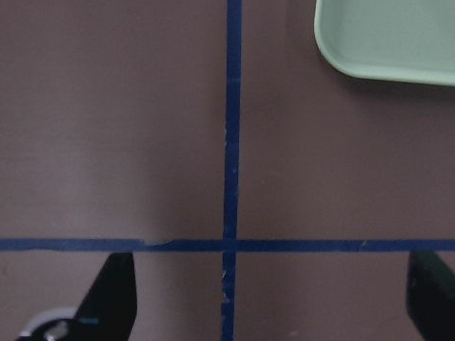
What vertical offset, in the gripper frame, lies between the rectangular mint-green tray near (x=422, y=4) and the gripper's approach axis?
In the gripper frame, the vertical correction needed to align with the rectangular mint-green tray is 10.5 centimetres up.
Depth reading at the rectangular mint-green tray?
The rectangular mint-green tray sits 30.3 centimetres from the camera.
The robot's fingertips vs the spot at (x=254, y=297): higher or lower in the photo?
In the photo, the robot's fingertips appear higher than the spot at (x=254, y=297).
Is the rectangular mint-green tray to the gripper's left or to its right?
From the hand's current position, the rectangular mint-green tray is to the right.
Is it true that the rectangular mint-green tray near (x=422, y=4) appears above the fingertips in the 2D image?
Yes.
